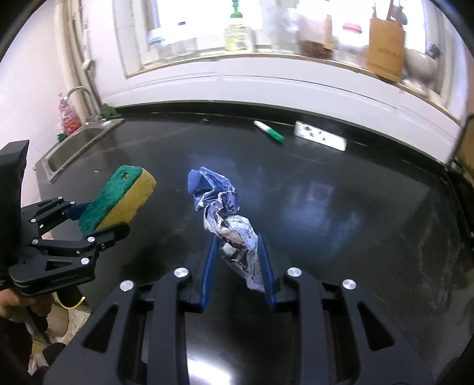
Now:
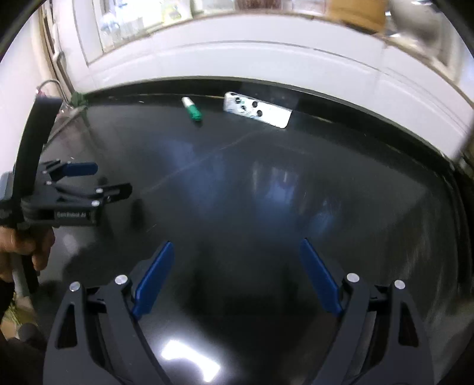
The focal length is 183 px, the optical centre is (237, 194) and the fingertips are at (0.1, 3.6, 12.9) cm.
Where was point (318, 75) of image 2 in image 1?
[356, 111]
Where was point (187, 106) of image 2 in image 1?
[265, 129]
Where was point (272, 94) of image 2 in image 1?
[325, 124]
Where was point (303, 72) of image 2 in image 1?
[347, 109]
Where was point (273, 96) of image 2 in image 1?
[326, 126]
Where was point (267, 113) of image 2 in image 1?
[329, 139]
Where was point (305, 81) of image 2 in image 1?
[348, 116]
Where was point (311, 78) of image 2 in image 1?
[352, 114]
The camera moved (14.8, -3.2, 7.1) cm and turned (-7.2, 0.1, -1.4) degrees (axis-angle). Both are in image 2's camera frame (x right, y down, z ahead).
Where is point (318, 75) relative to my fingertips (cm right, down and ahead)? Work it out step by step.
Match in image 1: (356, 111)
Lens distortion: too large to triangulate
Estimated depth ≈ 21.6 cm
Right of the camera ≈ 12.3 cm
Down from the camera ≈ -18.4 cm
Offset = (right, down, depth) - fingertips = (12.3, -18.4, 21.6) - (0.1, 3.6, 12.9) = (12.2, -22.0, 8.7) cm
Would the fingertips close on that exact spot? no
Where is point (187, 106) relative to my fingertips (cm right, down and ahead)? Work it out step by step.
Match in image 1: (265, 129)
Lens distortion: too large to triangulate
Estimated depth ≈ 28.1 cm
Right of the camera ≈ -8.7 cm
Down from the camera ≈ -15.3 cm
Offset = (right, down, depth) - fingertips = (-8.7, -15.3, 28.1) - (0.1, 3.6, 12.9) = (-8.8, -18.9, 15.2) cm
Would the fingertips close on that exact spot? no
